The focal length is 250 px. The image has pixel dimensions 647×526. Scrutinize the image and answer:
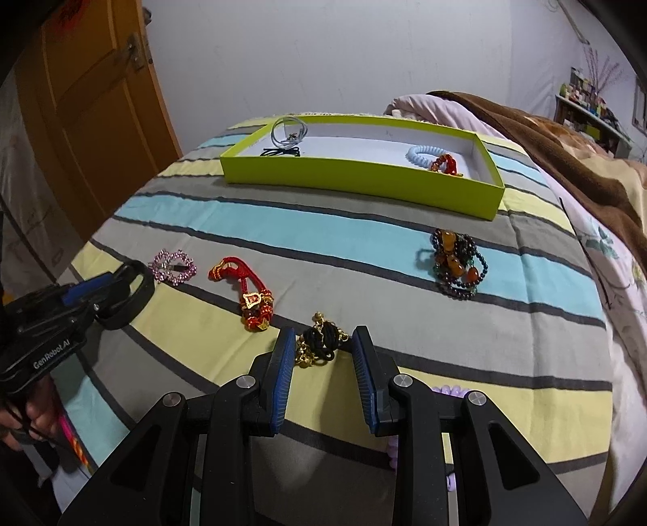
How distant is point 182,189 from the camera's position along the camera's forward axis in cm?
27.0

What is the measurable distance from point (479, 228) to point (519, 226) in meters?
0.044

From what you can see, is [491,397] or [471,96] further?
[471,96]

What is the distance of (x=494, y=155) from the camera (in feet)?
0.834

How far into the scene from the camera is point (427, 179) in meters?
0.174

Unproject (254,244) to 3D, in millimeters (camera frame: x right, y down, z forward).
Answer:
(-51, -20, 184)

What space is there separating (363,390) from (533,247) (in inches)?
7.09

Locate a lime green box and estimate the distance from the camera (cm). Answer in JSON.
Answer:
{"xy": [364, 178], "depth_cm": 19.6}

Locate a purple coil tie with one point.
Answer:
(452,391)

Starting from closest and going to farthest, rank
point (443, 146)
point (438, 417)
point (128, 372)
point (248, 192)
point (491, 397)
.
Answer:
point (438, 417) < point (491, 397) < point (128, 372) < point (248, 192) < point (443, 146)

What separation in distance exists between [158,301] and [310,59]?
128.2 cm

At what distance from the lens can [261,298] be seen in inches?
5.62

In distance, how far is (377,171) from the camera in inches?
7.35

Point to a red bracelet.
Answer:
(448, 163)

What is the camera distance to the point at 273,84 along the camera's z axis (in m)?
0.960

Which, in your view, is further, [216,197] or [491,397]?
[216,197]

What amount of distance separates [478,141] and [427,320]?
24.2cm

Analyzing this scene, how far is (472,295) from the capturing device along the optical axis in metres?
0.134

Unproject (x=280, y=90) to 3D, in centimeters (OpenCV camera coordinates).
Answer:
(-20.3, -90.6, 99.1)

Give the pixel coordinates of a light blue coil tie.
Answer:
(423,156)

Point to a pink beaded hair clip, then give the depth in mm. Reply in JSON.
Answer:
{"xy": [175, 263], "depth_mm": 176}

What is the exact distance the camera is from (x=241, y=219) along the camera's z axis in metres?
0.207
